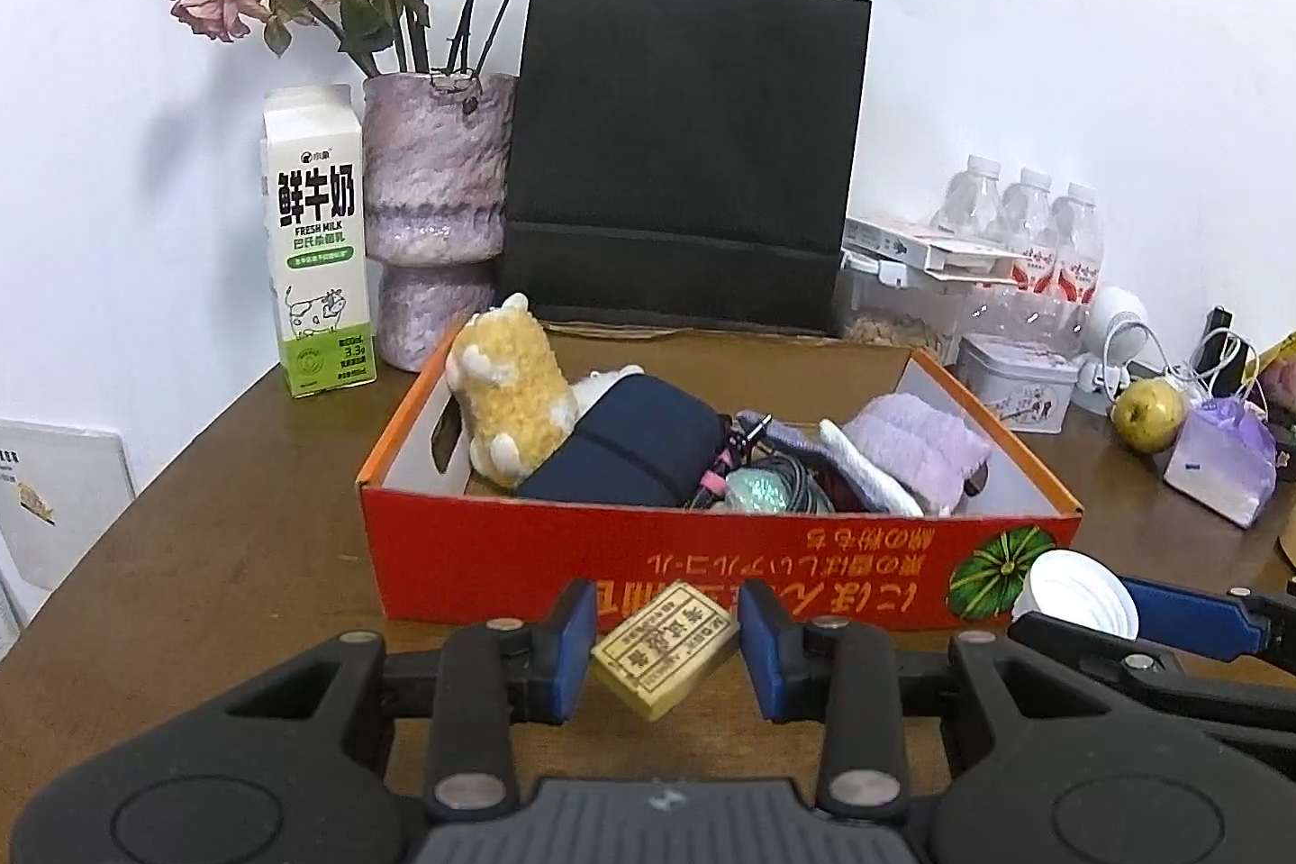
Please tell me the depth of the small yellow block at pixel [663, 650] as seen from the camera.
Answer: 5.2 inches.
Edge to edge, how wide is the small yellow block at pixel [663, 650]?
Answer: 0.8 inches.
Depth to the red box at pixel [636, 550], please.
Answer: 10.2 inches.
